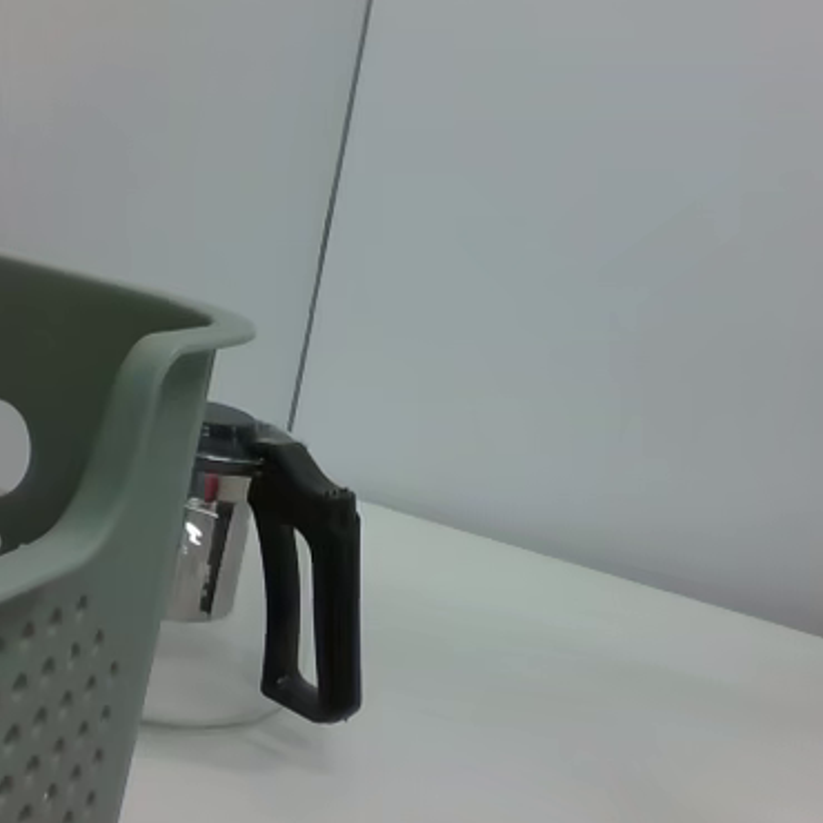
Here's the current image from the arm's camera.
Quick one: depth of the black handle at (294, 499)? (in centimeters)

It's 51.3 centimeters away.

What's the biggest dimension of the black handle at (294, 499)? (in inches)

Best guess, 4.2 inches.

